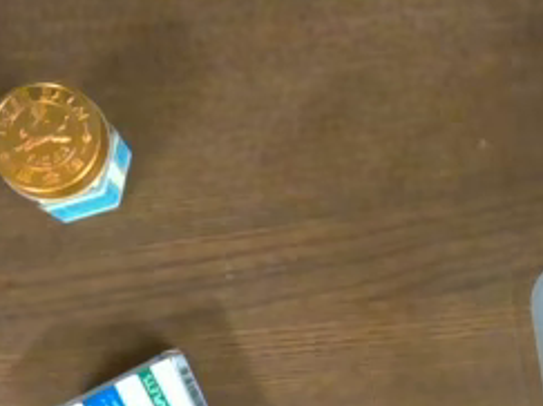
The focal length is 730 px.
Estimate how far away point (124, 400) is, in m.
0.255
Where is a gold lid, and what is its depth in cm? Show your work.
Position in the image: (52, 143)
Endpoints: (5, 97), (90, 182)
Apparent size = sqrt((90 - 5)^2 + (182 - 97)^2) = 120 px
Real size ≈ 3.9 cm
Depth = focal length * real size / apparent size = 730 * 3.9 / 120 = 23.7 cm
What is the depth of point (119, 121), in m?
0.295
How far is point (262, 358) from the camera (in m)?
0.291
